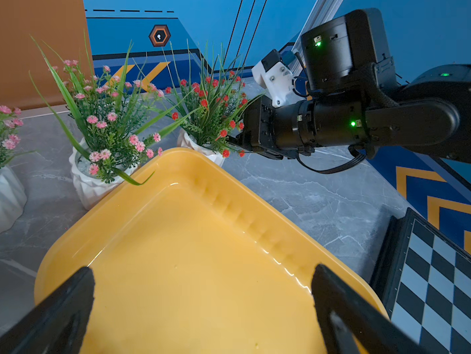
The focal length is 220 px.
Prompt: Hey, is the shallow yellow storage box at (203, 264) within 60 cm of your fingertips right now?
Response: Yes.

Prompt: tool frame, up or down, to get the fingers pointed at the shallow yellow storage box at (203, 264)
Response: Down.

